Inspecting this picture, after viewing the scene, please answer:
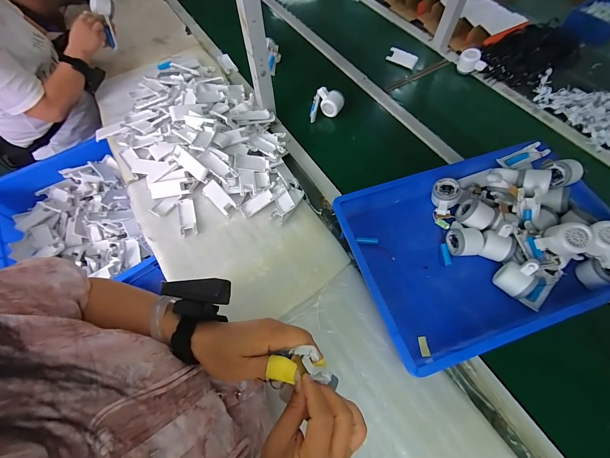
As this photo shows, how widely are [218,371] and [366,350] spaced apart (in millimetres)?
331

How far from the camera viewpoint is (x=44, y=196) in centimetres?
82.2

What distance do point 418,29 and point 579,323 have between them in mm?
1066

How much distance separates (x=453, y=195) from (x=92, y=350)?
65.9 cm

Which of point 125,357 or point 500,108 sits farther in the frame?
point 500,108

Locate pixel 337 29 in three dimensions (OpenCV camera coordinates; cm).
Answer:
(14.9, -92.1, 124.4)

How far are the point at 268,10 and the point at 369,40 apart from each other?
1.423ft

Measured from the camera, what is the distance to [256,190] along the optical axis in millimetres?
657

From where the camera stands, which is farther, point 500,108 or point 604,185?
point 500,108

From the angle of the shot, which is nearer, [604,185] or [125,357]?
[125,357]

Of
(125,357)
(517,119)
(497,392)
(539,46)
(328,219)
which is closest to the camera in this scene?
(125,357)

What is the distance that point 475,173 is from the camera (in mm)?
671

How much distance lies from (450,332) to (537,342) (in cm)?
26.7

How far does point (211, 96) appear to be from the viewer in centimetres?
78.5

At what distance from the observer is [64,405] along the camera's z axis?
7.35 inches

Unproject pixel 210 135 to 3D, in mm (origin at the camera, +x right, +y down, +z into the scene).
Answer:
(-227, -224, 648)

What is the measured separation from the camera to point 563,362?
1.857 feet

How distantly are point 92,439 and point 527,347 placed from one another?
78.7 centimetres

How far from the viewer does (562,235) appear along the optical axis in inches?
19.65

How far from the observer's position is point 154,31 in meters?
1.01

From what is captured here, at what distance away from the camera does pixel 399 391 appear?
48.3cm

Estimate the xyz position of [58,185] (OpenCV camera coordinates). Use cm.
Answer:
(-76.3, -13.4, 83.2)

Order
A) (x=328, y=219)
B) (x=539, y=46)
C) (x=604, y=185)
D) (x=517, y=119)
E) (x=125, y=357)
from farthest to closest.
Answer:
(x=539, y=46)
(x=517, y=119)
(x=604, y=185)
(x=328, y=219)
(x=125, y=357)
